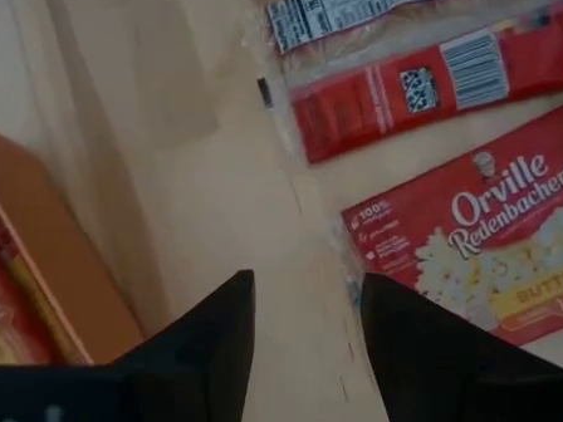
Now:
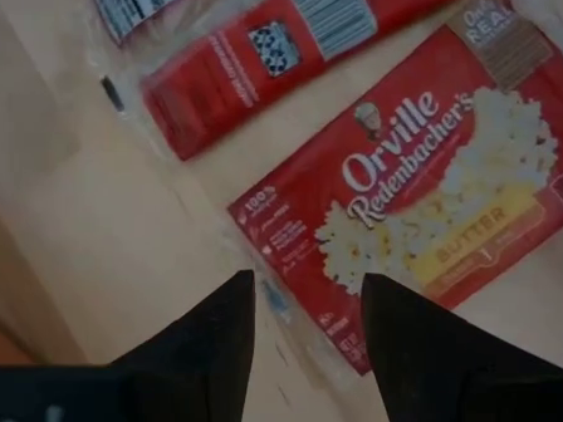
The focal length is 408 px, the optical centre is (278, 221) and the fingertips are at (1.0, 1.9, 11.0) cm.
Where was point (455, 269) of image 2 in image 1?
[531, 311]
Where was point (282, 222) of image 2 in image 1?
[388, 235]
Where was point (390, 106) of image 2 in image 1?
[505, 159]
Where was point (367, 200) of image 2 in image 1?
[467, 233]
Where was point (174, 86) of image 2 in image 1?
[322, 99]
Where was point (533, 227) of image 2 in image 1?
out of view
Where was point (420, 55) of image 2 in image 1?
[540, 124]
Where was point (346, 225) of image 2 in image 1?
[444, 250]
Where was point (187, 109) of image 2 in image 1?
[329, 121]
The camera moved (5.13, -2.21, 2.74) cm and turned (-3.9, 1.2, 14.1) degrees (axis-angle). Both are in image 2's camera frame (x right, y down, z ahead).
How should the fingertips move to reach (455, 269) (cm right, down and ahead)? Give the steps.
In image 1: (531, 311)
Lens distortion: small
With the camera's turn undone = (531, 311) rotated by (3.9, -1.2, -14.1) degrees = (528, 220)
Shift in x = 528 - 455 = 73 px
Pixels from centre = 528 - 278 = 250 px
Depth = (focal length * move right - pixels from centre * move ahead) / shift = (408 * 5.13 - 250 * 2.74) / 73 = (2093.04 - 685) / 73 = 1408.04 / 73 = 19.3 cm
Right of the camera = (x - centre x) * depth / focal length = (455 - 278) * 19.3 / 408 = 8.4 cm
Down from the camera = (y - centre y) * depth / focal length = (269 - 221) * 19.3 / 408 = 2.3 cm
From the fingertips = (right, down, depth) - fingertips = (8.4, 2.3, 19.3) - (1.0, 1.9, 11.0) = (7.4, 0.4, 8.3) cm
Is that point where the fingertips would close? no
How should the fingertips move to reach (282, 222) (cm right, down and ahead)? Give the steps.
In image 1: (388, 235)
Lens distortion: small
With the camera's turn undone = (388, 235) rotated by (3.9, -1.2, -14.1) degrees = (376, 181)
Shift in x = 376 - 282 = 94 px
Pixels from centre = 376 - 278 = 98 px
Depth = (focal length * move right - pixels from centre * move ahead) / shift = (408 * 5.13 - 98 * 2.74) / 94 = (2093.04 - 268.52) / 94 = 1824.52 / 94 = 19.4 cm
Right of the camera = (x - centre x) * depth / focal length = (282 - 278) * 19.4 / 408 = 0.2 cm
Down from the camera = (y - centre y) * depth / focal length = (222 - 221) * 19.4 / 408 = 0.0 cm
From the fingertips = (right, down, depth) - fingertips = (0.2, 0.0, 19.4) - (1.0, 1.9, 11.0) = (-0.8, -1.9, 8.4) cm
Is that point where the fingertips would close? no
